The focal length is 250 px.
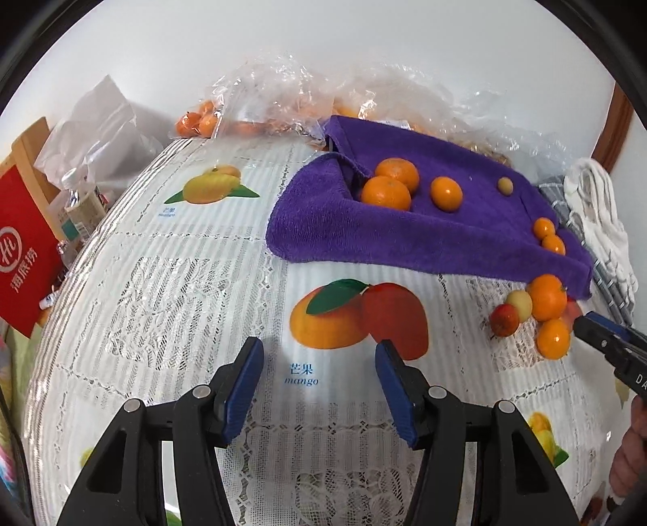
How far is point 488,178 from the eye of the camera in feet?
0.953

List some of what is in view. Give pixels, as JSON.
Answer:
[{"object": "red box", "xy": [24, 251]}, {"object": "loose fruits", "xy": [546, 297]}]

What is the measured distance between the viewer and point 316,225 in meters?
0.150

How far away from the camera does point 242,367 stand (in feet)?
0.294

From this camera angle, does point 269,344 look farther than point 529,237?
No

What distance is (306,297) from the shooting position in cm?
14.7

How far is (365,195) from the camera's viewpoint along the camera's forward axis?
0.178 meters

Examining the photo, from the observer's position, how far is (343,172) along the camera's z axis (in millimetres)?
186

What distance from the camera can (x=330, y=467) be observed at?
0.092 meters

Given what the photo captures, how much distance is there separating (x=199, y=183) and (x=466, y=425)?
0.262 meters

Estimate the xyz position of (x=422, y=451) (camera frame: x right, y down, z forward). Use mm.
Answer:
(52, 87, 97)

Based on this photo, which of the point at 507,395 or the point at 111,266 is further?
the point at 111,266

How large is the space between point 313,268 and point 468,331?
0.113 meters

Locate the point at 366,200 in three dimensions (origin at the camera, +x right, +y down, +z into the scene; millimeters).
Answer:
(35, -60, 178)

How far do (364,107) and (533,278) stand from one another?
0.299 m

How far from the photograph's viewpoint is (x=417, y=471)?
90 mm

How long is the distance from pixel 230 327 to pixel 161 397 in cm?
5.7

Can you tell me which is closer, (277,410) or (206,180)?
(277,410)
